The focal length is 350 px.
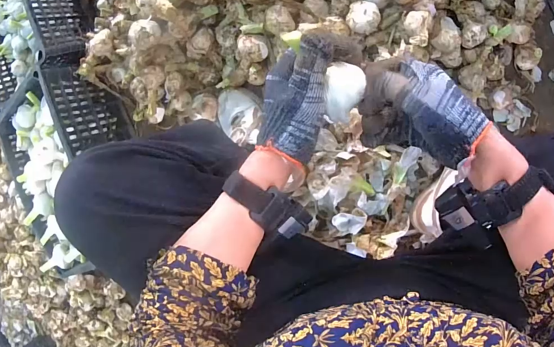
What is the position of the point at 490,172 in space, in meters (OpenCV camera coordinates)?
(0.180, 0.003, 0.252)

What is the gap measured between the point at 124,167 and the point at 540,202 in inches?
15.11

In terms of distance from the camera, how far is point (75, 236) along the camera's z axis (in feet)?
1.007

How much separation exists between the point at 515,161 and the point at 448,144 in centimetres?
6.4

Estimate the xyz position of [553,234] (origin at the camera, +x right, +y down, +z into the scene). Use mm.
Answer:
(230, 59, 218)

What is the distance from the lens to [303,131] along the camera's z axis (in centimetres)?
29.9

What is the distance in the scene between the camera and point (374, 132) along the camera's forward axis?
31.2 centimetres

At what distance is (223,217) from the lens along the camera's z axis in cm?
30.6

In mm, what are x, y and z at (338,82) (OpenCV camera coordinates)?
(56, -83, 304)

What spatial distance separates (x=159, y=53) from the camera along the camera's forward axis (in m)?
0.645

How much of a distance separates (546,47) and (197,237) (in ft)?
2.348

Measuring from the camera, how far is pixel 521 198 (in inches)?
9.32

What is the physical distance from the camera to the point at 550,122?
535 millimetres

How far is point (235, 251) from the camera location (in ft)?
1.038

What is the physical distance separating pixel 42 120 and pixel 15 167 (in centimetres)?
23.2

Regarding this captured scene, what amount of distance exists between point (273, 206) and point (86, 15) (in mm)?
808

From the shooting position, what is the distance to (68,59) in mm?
668
